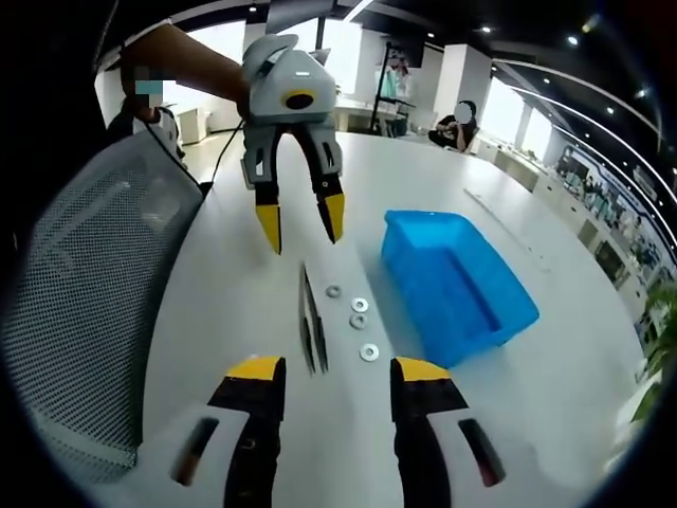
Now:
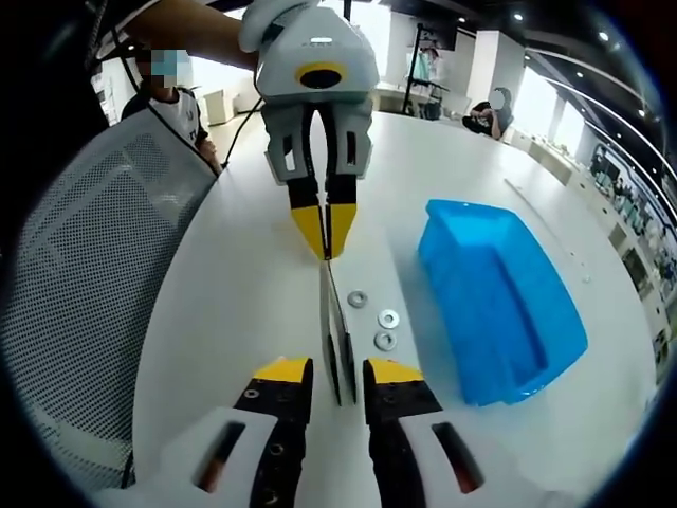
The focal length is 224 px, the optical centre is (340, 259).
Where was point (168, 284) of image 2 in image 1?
[170, 287]
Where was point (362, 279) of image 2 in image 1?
[336, 276]
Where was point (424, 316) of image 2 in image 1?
[389, 302]
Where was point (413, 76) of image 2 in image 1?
[380, 94]
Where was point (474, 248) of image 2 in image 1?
[430, 248]
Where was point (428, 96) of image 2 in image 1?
[395, 113]
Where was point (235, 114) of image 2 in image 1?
[208, 134]
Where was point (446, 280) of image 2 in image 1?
[404, 272]
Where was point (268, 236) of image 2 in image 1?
[255, 246]
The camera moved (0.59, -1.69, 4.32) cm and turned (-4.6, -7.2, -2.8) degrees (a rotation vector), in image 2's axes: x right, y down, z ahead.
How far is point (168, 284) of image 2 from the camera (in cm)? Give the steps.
Match in image 1: (170, 287)
Lens distortion: too large to triangulate
Depth ≈ 16.0 cm
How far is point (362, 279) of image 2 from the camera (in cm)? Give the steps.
Match in image 1: (336, 276)
Lens distortion: small
Without the rotation = (336, 276) rotated by (4.6, 7.2, 2.8) degrees = (364, 258)
Disparity in y = 258 − 279 = -21 px
Pixels from centre = 258 − 259 = -1 px
Depth = (focal length × move down − pixels from centre × move ahead) ÷ disparity = (224 × (-1.69) − (-1) × 4.32) ÷ (-21) = (-378.56 − (-4.32)) ÷ (-21) = -374.24 ÷ (-21) = 17.8 cm
